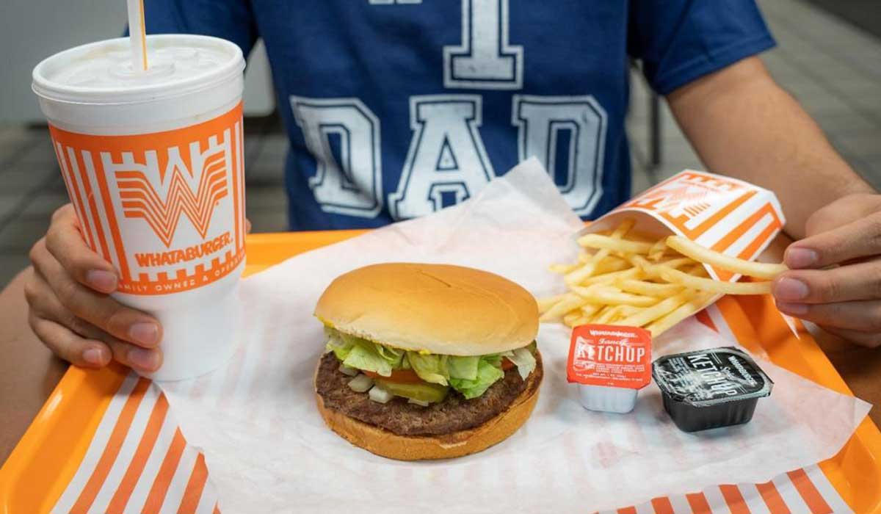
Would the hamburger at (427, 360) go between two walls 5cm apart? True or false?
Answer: False
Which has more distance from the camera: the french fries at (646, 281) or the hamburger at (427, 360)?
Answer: The french fries
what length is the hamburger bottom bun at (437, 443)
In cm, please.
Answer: ~10.6cm
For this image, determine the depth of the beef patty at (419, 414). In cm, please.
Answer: ~67.7cm
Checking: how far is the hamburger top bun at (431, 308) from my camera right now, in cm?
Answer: ~67.9cm
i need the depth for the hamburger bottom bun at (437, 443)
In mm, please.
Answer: ~666mm
